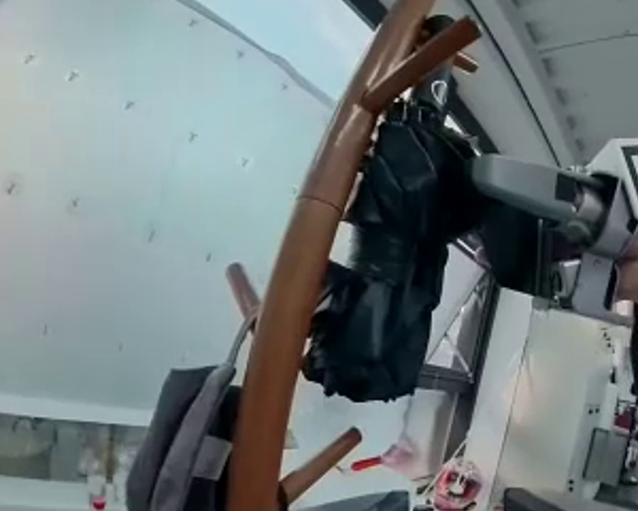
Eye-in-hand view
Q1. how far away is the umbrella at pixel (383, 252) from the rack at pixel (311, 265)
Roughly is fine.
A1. 5 cm

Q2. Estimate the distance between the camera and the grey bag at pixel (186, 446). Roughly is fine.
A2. 18 cm

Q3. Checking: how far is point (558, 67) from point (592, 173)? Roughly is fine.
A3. 184 cm

